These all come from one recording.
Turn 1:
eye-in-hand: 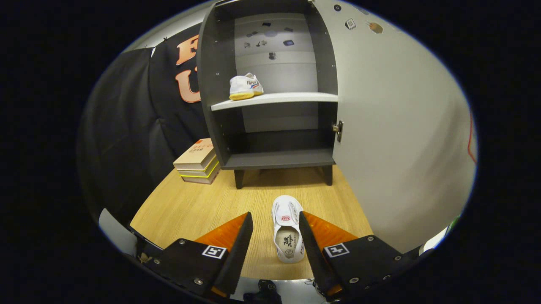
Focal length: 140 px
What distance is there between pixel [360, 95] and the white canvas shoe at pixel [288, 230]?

~0.344 meters

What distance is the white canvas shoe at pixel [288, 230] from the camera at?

~0.260 meters

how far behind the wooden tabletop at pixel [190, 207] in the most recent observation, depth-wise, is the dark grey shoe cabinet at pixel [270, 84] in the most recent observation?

~0.109 meters

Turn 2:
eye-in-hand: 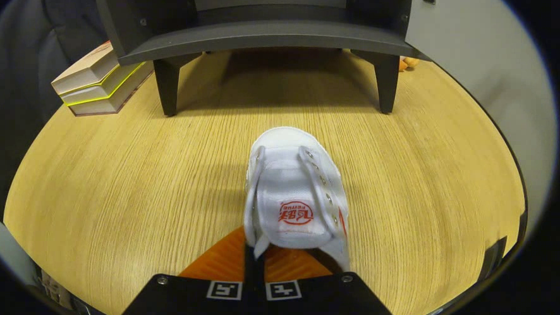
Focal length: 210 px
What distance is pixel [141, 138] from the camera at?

~0.243 meters

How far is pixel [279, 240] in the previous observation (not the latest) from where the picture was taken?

~0.242 meters

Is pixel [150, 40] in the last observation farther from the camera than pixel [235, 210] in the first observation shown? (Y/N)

N

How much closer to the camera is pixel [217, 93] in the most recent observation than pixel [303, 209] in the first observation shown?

0.046 meters

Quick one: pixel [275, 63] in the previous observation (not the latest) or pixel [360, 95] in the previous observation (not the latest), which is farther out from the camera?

pixel [275, 63] in the previous observation (not the latest)

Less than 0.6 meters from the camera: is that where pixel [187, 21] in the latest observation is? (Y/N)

Y

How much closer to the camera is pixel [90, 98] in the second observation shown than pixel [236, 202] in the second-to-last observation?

0.175 meters

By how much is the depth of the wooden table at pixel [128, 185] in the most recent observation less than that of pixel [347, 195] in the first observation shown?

0.192 meters

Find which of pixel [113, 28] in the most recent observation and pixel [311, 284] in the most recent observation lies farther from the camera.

pixel [113, 28] in the most recent observation

